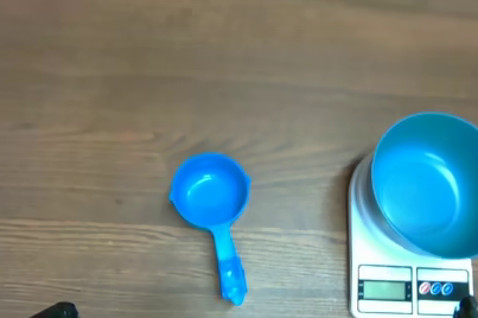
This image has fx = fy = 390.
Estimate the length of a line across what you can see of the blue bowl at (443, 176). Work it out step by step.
True size: about 16.3 cm
Opposite edges: (444, 114), (444, 258)
Apparent size = 258 - 114 = 144 px
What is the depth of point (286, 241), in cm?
47.6
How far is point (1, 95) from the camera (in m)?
0.486
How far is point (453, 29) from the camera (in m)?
0.623
